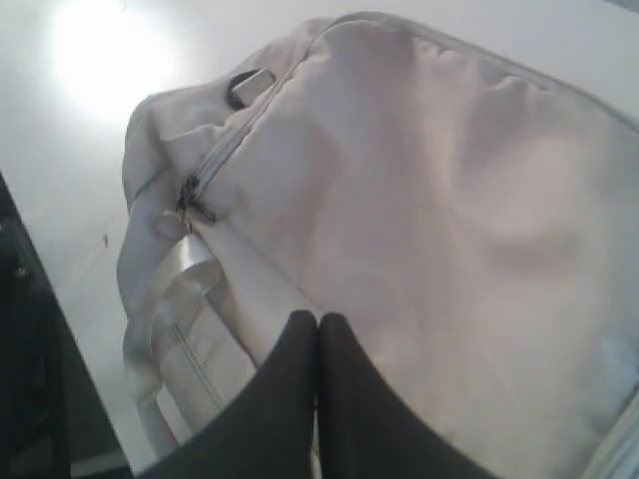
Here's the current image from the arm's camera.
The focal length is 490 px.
Input: From this vantage point, how far off is the surface at [472, 72]?
Output: Its depth is about 0.375 meters.
Input: how much further is the surface at [399, 375] than the surface at [235, 443] from the cam
Output: Just about 0.274 meters.
Input: Give me the range from the camera to the surface at [466, 336].
Output: It's about 0.372 meters away.
Input: Is it the surface at [301, 463] or the surface at [391, 47] that's closer to the camera?
Output: The surface at [301, 463] is closest.
Input: Give me the direct distance from the surface at [348, 66] to the surface at [466, 336].
Output: It's about 0.229 meters.
Input: What is the depth value of the surface at [348, 66]?
Output: Its depth is about 0.395 meters.
